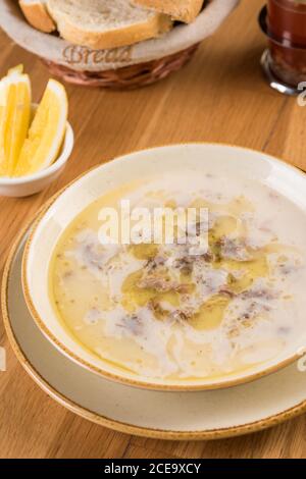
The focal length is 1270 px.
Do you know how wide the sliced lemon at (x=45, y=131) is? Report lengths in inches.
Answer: 0.9 in, roughly.
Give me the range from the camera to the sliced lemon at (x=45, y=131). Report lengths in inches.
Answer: Close to 33.9 in.
